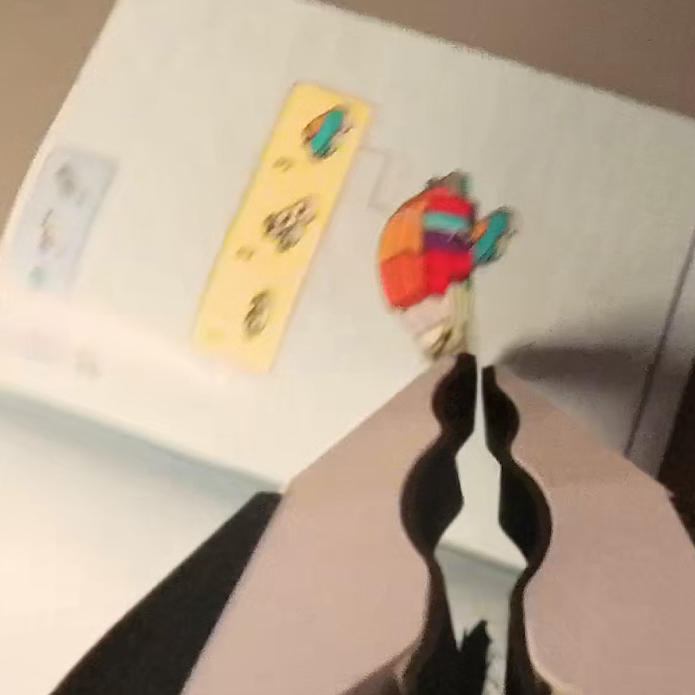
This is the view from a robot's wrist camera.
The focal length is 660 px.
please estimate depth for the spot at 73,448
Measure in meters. 0.179 m, roughly.
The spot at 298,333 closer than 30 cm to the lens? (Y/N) Y.
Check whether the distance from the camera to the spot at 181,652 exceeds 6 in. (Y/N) N.
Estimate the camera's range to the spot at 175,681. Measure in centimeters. Estimated at 7.0 cm.
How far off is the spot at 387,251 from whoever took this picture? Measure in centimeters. About 17.0 cm.
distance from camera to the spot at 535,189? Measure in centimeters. 16.7 cm.
